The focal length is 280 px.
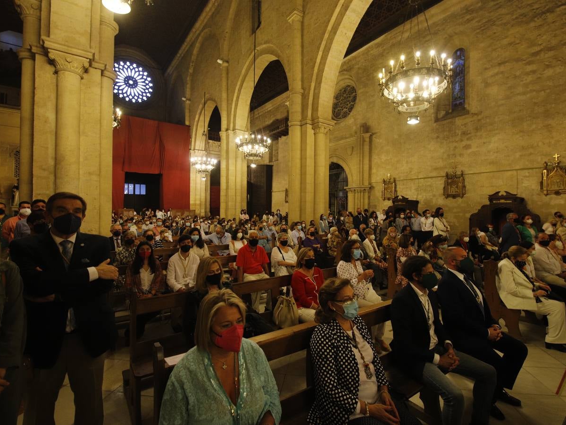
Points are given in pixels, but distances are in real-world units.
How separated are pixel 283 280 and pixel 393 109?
12.2 m

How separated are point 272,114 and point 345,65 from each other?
284 inches

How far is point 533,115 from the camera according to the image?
9.18 metres

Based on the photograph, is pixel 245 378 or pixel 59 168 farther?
pixel 59 168

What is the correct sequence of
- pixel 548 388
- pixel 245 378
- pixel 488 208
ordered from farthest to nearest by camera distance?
1. pixel 488 208
2. pixel 548 388
3. pixel 245 378

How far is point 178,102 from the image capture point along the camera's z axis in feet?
76.6

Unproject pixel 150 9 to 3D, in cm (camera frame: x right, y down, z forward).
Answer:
(-793, -1222, 1755)

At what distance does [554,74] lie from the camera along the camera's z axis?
8716 millimetres

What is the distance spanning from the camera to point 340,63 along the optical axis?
9.28 metres

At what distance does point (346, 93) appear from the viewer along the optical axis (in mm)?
16131

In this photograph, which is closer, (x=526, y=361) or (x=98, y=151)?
(x=526, y=361)

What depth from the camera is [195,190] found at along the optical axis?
1987 centimetres

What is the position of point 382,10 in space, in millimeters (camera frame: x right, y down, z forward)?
(4377, -8795, 12178)

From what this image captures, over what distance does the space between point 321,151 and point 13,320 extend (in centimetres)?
914

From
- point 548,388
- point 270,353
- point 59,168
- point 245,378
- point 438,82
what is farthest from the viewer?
point 438,82

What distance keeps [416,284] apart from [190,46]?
23115 mm

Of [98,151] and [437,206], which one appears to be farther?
[437,206]

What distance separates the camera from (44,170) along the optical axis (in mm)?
5468

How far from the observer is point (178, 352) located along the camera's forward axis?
2.73 m

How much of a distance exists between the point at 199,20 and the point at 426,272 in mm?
21177

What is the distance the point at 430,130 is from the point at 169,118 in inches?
834

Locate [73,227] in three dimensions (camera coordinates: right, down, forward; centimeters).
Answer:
(-137, 10, 194)

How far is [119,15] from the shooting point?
1750 cm
